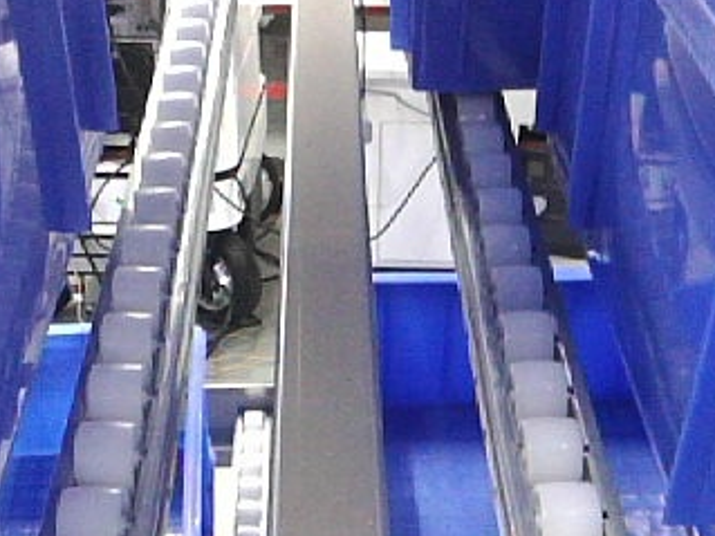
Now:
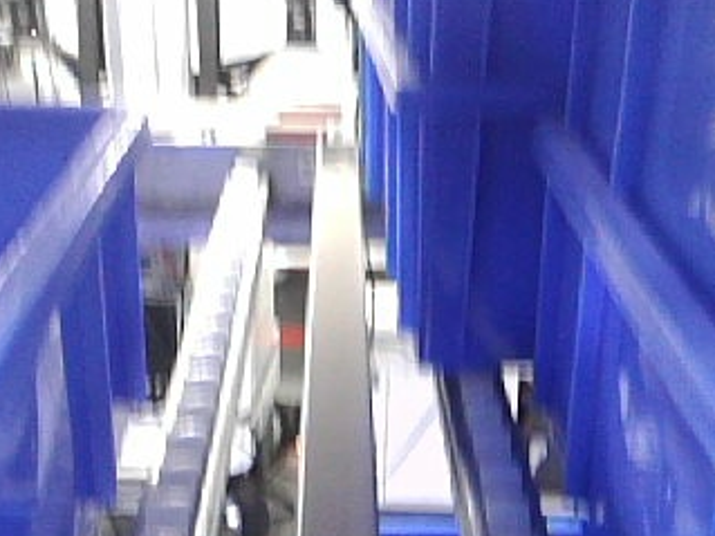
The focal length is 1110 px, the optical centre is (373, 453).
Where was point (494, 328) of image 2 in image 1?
[494, 43]
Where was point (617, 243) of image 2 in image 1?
out of view
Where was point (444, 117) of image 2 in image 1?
out of view
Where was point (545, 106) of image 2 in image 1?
out of view
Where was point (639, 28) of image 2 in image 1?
out of view
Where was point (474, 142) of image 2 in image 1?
out of view
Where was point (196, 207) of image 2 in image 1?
out of view
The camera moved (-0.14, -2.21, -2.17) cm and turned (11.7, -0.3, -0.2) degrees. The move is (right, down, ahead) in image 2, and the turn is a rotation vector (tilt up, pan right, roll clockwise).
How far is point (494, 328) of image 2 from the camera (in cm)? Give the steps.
In image 1: (494, 43)
Lens distortion: small
Without the rotation = (494, 43) rotated by (-11.7, 0.3, 0.2) degrees = (495, 286)
Parallax in y = 286 - 328 = -42 px
Pixels from centre = 286 - 453 = -167 px
Depth = (focal length * move down - pixels from centre * move ahead) / parallax = (1110 * (-2.21) - (-167) * (-2.17)) / (-42) = (-2453.1 - 362.39) / (-42) = -2815.49 / (-42) = 67.0 cm
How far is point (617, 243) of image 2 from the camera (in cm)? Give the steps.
In image 1: out of view, so can't triangulate
Depth ≈ 43.1 cm
